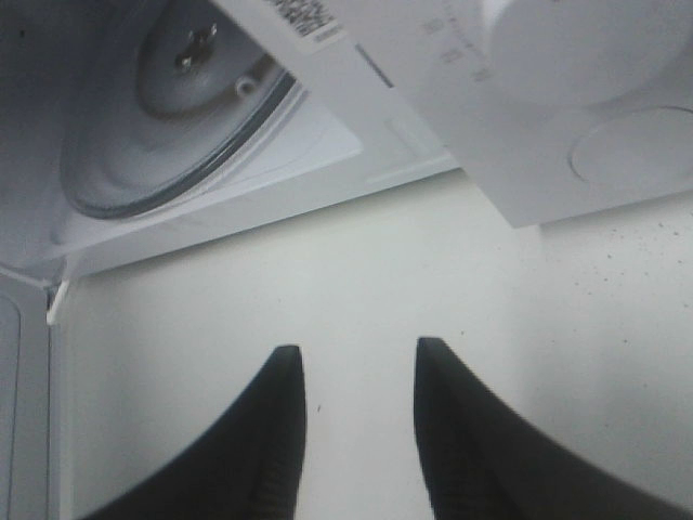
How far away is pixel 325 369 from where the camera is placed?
231mm

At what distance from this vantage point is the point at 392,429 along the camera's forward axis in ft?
0.66

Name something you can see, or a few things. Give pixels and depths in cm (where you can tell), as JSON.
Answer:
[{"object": "round button", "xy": [638, 152], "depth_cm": 13.6}, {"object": "turntable", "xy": [162, 119]}]

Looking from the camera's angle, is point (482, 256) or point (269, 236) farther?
point (269, 236)

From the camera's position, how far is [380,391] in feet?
0.69

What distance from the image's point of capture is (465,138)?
136 mm

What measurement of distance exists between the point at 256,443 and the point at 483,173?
0.10 meters

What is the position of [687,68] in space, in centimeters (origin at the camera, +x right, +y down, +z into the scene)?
(7.0, -3.6, 11.3)

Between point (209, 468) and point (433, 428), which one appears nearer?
point (209, 468)

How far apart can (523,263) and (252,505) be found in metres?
0.15

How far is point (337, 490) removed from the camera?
0.20m

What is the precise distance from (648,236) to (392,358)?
100mm

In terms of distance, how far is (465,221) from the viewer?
0.22m

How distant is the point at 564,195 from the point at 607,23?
74mm

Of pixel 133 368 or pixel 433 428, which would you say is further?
pixel 133 368

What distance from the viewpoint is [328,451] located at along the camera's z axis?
21.3 cm

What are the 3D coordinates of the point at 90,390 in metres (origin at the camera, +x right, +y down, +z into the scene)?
(-0.162, 0.095, 0.346)

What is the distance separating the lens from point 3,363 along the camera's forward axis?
356mm
